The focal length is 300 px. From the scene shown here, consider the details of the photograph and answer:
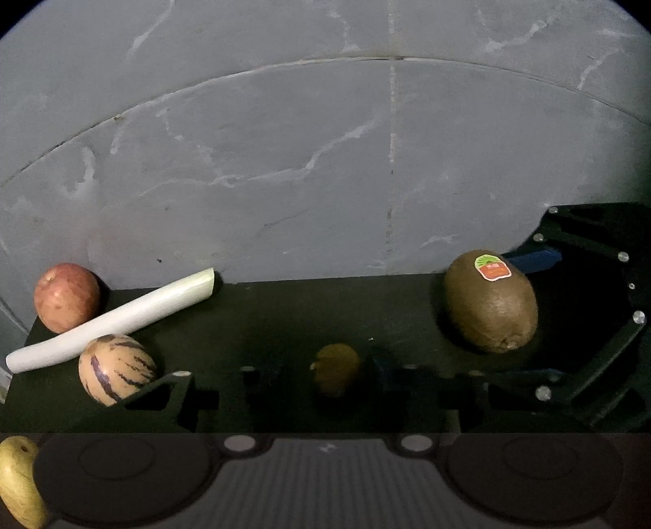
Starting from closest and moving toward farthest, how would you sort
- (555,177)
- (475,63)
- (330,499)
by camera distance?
(330,499), (475,63), (555,177)

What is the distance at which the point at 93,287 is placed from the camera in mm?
202

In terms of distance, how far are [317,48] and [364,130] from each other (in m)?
0.048

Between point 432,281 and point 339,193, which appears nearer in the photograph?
point 339,193

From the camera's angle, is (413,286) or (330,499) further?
(413,286)

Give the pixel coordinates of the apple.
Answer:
[67,297]

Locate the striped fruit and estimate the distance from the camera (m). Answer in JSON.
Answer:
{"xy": [116, 368], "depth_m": 0.135}

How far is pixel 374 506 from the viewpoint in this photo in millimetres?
41

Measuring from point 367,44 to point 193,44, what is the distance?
3.12 inches

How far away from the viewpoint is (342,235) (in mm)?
188

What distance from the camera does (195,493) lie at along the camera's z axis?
41 millimetres

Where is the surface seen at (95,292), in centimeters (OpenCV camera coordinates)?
(-20.3, 0.8, 20.4)

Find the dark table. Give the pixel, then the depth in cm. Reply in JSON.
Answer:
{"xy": [265, 309], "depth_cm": 19.9}

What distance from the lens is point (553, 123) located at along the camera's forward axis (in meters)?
0.117

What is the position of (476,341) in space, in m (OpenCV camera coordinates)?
(0.077, 0.031, 0.145)

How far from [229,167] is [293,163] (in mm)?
36

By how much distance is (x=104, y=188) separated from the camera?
151 millimetres

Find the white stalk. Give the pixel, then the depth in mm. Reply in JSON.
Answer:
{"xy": [118, 318], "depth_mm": 177}

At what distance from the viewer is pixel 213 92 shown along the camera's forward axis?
0.380ft

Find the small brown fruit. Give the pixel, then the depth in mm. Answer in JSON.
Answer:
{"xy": [336, 368], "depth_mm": 145}

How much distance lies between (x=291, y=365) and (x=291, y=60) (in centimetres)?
16.1

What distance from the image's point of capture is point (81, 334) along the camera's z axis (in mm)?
169
